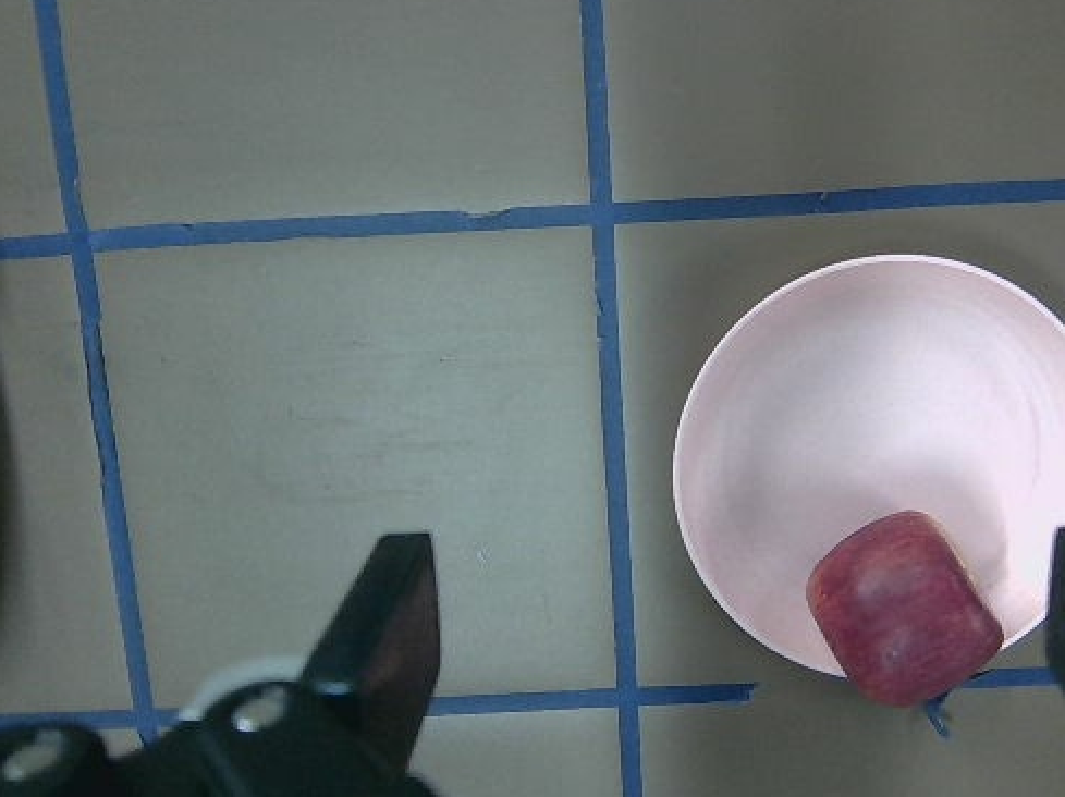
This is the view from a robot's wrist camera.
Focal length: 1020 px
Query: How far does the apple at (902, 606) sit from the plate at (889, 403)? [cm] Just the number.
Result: 9.6
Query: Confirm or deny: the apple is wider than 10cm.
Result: no
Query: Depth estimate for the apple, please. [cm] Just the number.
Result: 42.0
